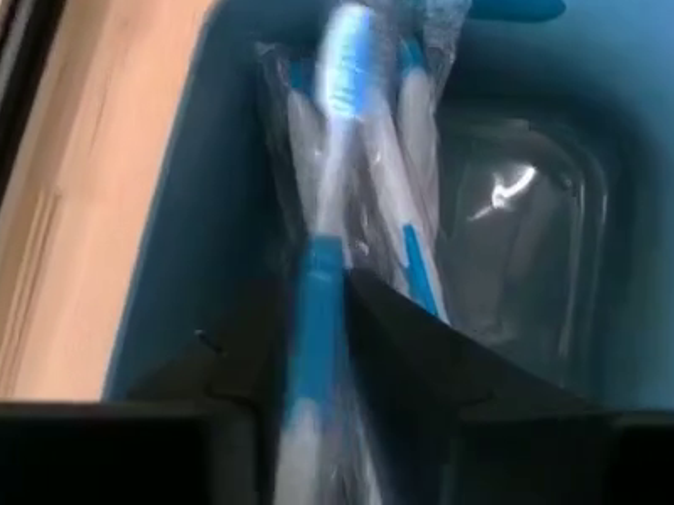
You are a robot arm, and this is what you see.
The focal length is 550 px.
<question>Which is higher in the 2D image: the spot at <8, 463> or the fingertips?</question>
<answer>the fingertips</answer>
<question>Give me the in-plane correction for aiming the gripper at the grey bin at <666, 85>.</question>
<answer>0.095 m right / 0.037 m up</answer>
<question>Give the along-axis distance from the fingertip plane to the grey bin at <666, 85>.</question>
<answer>0.047 m</answer>
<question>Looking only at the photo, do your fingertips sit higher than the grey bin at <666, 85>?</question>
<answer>no</answer>
